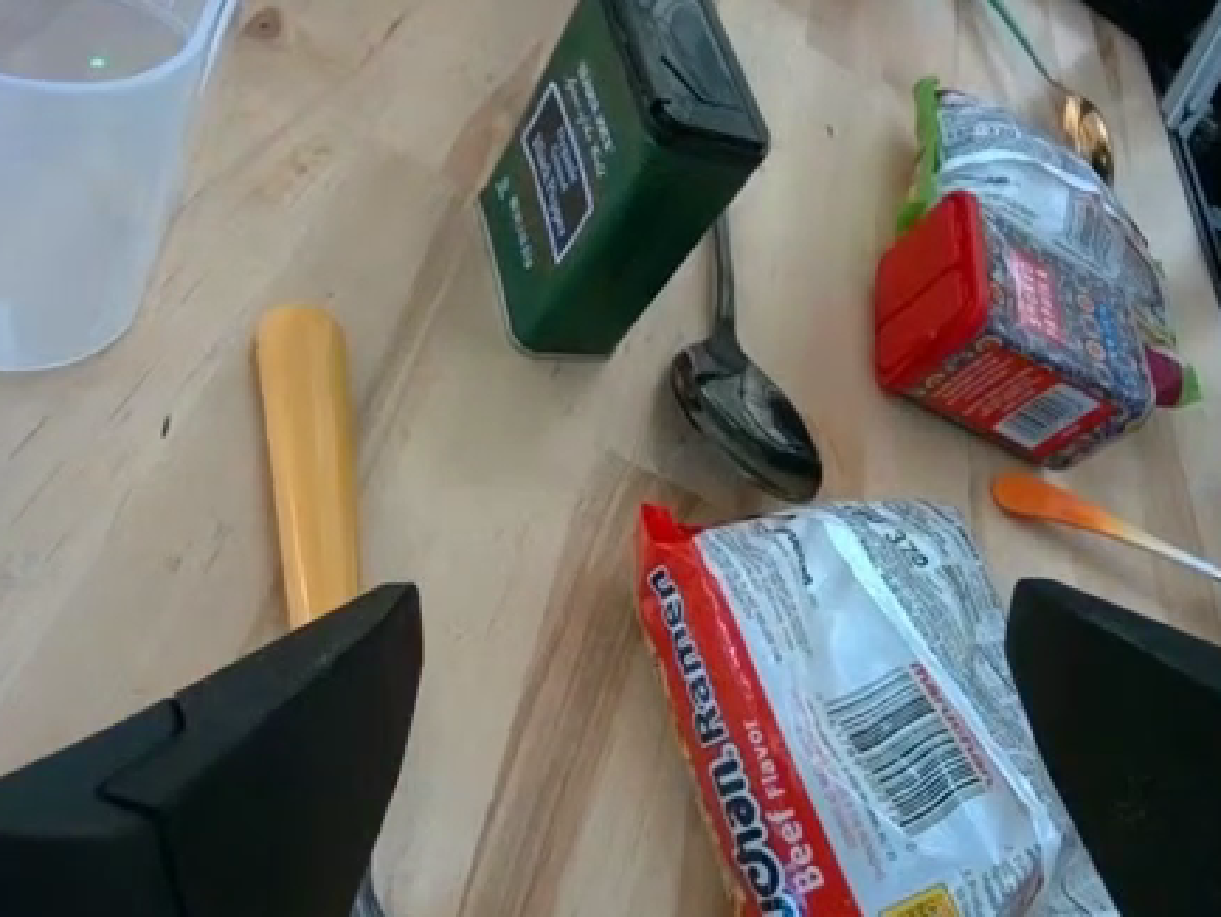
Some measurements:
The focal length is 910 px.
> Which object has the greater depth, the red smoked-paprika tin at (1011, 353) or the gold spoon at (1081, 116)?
The gold spoon
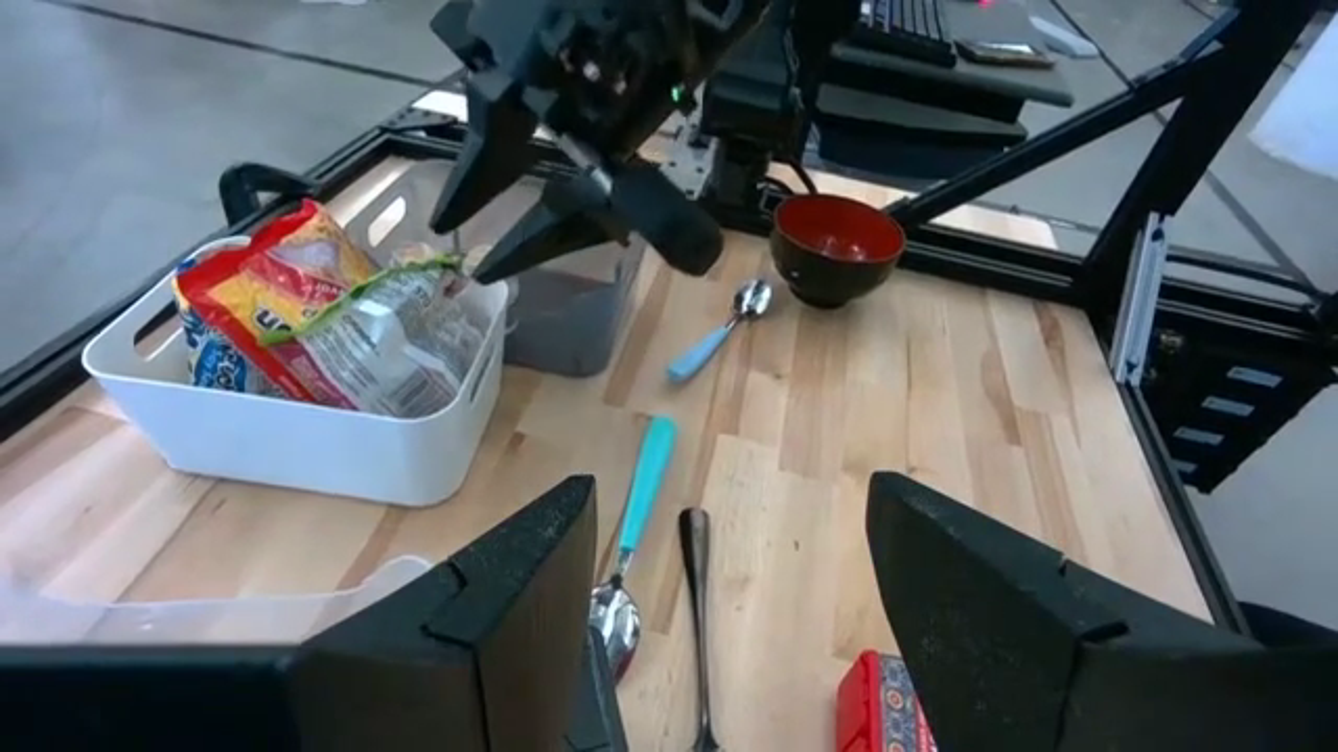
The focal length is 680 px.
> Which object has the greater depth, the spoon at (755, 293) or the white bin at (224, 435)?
The spoon
